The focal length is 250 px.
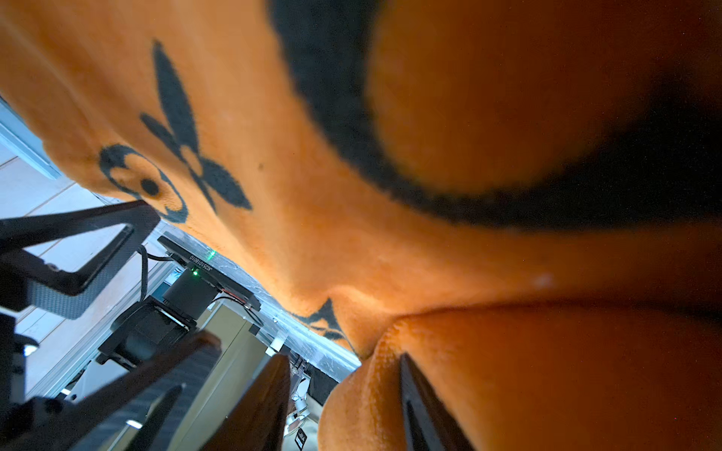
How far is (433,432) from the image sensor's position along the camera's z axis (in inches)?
2.48

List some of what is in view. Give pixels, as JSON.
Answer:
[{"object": "pillowcase", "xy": [292, 254]}]

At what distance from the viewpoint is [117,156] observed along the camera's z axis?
0.12 meters

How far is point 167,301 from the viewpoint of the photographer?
35.4 cm

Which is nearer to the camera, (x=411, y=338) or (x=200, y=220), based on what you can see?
(x=411, y=338)

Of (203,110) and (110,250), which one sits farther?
(110,250)

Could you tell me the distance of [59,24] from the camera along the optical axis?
7.1cm

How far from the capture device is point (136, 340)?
12.29 inches

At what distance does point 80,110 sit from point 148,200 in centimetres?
4.3

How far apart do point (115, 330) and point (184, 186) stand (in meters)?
0.33

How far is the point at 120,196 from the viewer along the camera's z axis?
0.445 feet

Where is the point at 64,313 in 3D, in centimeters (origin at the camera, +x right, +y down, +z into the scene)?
(-15.1, 4.5, 13.3)

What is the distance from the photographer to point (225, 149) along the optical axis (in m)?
0.07

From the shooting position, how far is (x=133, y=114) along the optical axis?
87mm

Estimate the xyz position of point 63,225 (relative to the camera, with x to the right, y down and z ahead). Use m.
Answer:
(-0.133, 0.001, 0.117)

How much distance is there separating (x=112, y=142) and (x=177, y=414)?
10.6 cm

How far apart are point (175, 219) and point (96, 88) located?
0.227 feet

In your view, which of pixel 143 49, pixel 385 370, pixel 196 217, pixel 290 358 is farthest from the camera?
pixel 290 358
